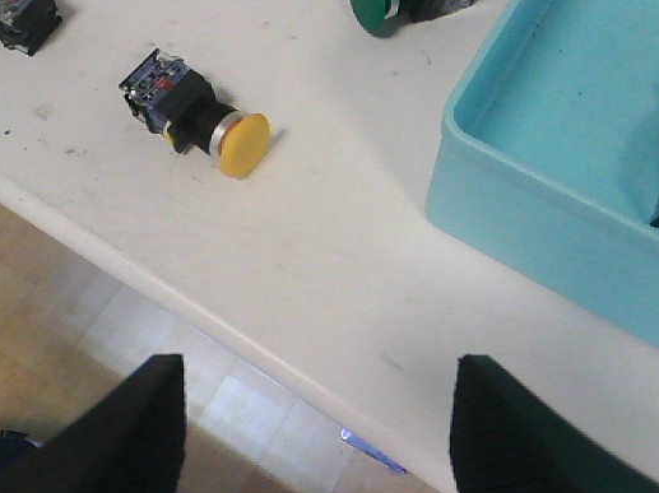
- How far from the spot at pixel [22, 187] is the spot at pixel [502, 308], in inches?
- 10.6 inches
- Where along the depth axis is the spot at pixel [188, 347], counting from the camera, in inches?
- 41.4 inches
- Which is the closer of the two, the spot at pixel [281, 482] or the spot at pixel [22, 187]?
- the spot at pixel [22, 187]
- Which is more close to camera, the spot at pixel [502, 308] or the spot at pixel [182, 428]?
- the spot at pixel [182, 428]
